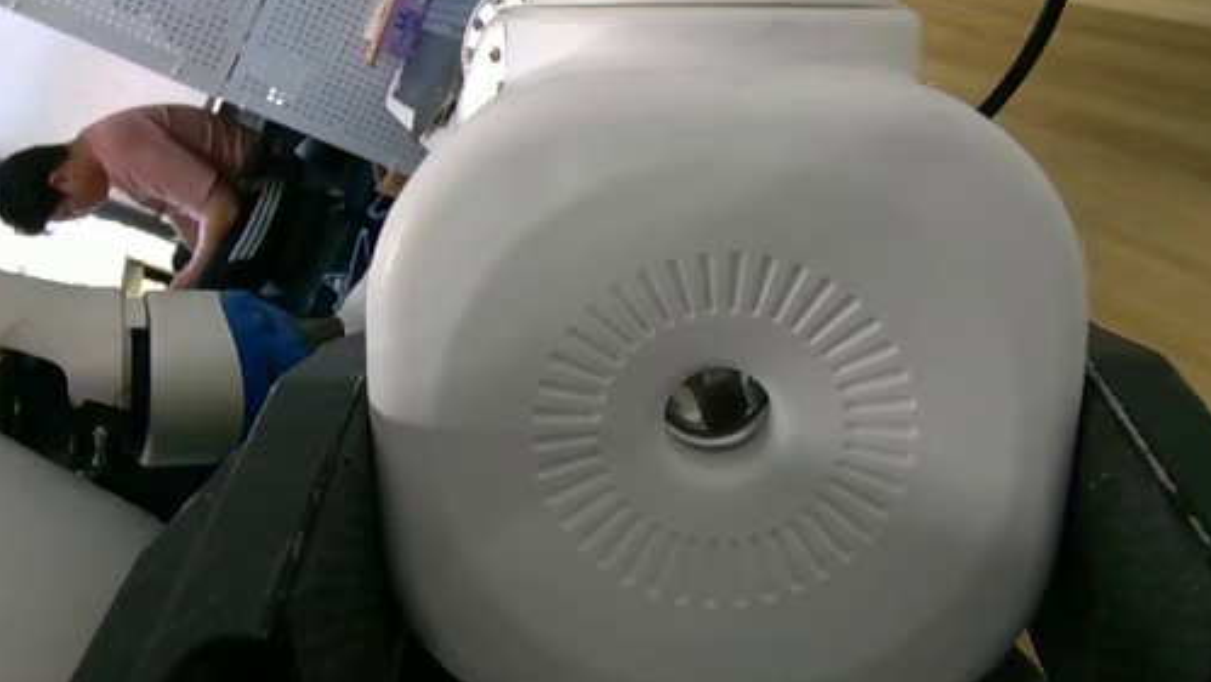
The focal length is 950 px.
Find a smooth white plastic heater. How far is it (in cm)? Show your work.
Pixel: (726, 367)
Endpoints: (372, 287), (1083, 287)
Span in the image = 1083 - 372 = 711 px
Actual span: about 5.5 cm
Depth = focal length * actual span / span in the image = 950 * 5.5 / 711 = 7.3 cm
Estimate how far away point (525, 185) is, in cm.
7.0
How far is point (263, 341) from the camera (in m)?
0.374
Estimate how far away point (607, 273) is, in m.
0.070
